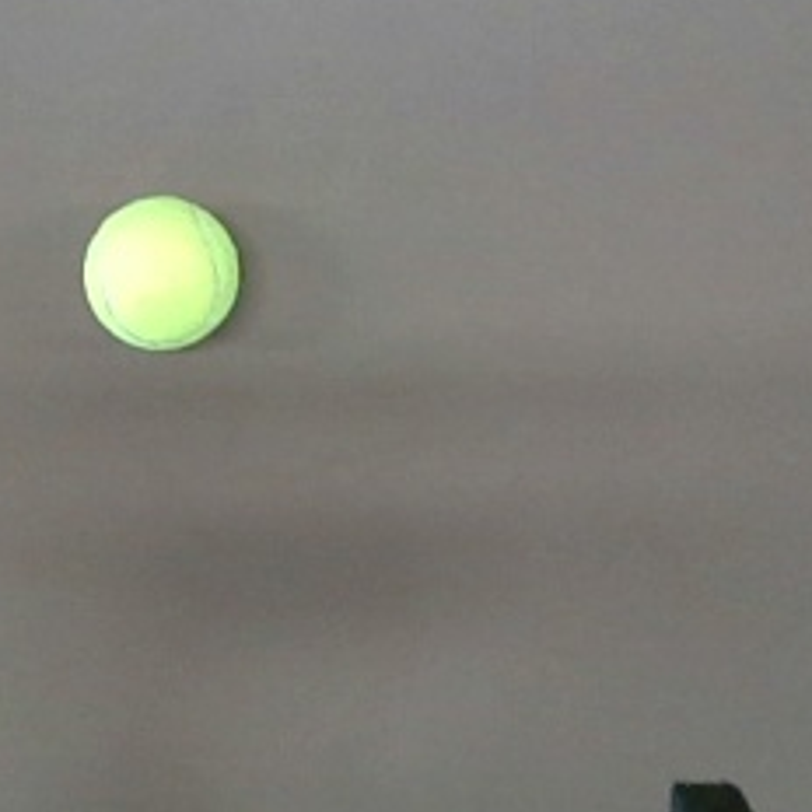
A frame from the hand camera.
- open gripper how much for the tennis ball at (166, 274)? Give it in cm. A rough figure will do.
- Approximately 7 centimetres
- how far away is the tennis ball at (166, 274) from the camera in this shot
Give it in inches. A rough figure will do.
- Approximately 23 inches
